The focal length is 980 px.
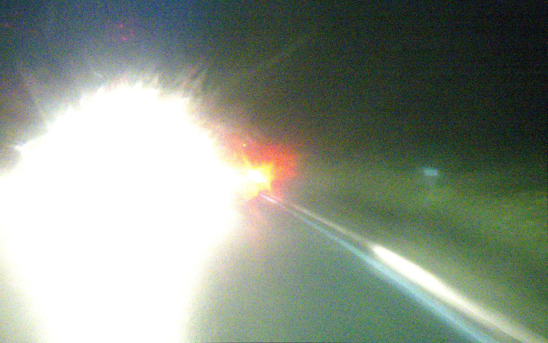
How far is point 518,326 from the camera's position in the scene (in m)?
8.18

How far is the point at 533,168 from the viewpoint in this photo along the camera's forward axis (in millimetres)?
22639

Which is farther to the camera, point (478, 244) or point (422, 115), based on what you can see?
point (422, 115)

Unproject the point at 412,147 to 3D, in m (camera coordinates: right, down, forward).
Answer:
(4.86, -0.70, 33.96)

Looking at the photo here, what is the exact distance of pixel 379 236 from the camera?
15.9 m

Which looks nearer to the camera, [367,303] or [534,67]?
[367,303]

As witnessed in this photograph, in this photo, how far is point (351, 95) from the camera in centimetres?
4662

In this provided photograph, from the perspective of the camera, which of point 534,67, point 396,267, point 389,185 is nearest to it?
point 396,267

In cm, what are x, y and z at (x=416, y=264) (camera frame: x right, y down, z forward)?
(184, 122, 1248)

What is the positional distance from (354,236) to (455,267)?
4.78 metres

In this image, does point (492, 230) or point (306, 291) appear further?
point (492, 230)

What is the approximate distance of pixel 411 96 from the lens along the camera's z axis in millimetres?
36140

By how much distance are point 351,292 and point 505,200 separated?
22.0 ft

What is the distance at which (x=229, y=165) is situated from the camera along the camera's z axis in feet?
76.0

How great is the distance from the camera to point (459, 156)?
29.3m

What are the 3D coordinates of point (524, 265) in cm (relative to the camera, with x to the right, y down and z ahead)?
(310, 119, 1199)

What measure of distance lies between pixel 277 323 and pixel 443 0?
29.7 meters

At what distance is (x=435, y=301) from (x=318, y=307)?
1345 mm

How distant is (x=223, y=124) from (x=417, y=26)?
52.5ft

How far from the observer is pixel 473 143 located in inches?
1130

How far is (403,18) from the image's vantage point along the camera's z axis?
4175 cm

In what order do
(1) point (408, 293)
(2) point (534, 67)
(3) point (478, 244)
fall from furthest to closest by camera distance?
(2) point (534, 67), (3) point (478, 244), (1) point (408, 293)

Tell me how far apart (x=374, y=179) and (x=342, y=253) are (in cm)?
1723
